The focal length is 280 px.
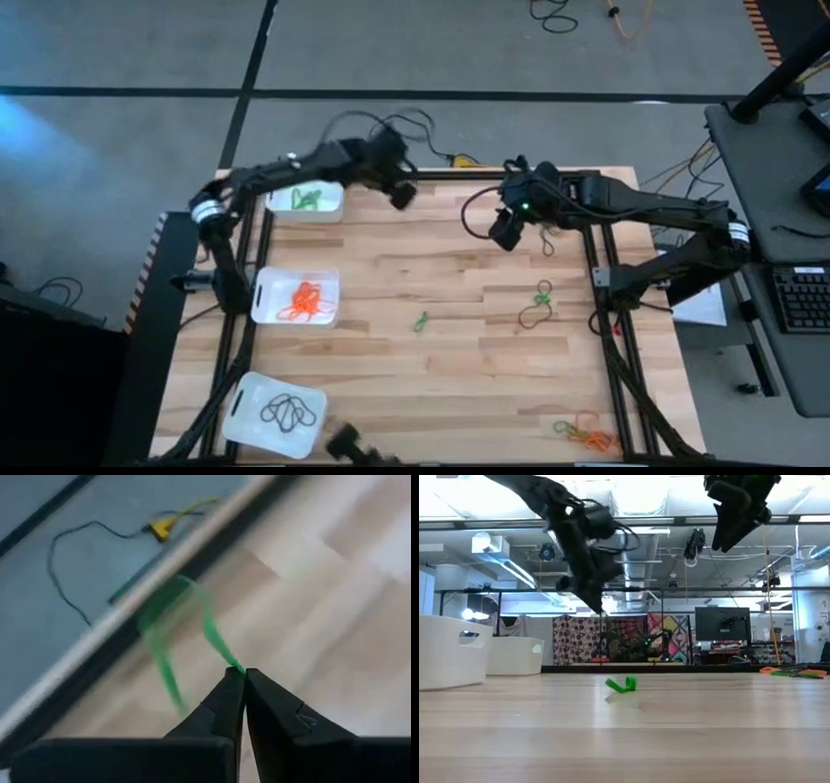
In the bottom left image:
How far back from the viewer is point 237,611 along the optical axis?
0.253m

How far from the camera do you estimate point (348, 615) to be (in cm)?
23.8

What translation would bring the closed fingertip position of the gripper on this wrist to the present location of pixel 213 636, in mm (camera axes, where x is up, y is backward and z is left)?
(14, -142, 9)

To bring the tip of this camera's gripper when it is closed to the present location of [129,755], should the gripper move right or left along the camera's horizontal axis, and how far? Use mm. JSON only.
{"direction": "left", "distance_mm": 25}

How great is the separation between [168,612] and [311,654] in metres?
0.134

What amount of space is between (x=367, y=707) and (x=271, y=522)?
188 mm

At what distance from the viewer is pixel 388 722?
0.710 ft

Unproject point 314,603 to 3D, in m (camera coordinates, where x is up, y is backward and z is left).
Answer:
(0.023, -0.245, -0.098)

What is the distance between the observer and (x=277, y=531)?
0.865 feet

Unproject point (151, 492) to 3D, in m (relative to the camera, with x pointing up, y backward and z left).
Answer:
(0.648, -1.327, 0.256)

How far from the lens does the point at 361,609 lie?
9.37 inches

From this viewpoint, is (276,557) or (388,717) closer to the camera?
(388,717)

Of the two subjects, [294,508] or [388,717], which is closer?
[388,717]

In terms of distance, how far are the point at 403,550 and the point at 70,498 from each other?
1.529m

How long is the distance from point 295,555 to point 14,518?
1596 mm

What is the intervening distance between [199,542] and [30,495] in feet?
5.079

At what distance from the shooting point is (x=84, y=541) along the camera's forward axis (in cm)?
132.6

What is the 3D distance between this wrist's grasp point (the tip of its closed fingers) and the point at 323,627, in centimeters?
15.9

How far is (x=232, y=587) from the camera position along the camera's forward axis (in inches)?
10.16

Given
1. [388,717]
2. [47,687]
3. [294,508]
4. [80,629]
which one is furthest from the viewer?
[80,629]

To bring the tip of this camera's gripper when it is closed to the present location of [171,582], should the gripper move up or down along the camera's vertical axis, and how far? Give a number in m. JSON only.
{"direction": "up", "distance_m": 0.062}

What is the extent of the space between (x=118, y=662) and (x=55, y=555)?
4.271 feet

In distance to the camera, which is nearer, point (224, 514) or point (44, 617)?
point (224, 514)

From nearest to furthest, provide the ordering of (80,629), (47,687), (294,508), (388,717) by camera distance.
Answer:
(388,717) < (47,687) < (294,508) < (80,629)

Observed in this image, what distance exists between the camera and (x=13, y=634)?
1281mm

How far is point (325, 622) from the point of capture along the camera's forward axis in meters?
0.240

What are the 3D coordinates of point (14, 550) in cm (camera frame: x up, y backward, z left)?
(38.1, -137.0, 91.8)
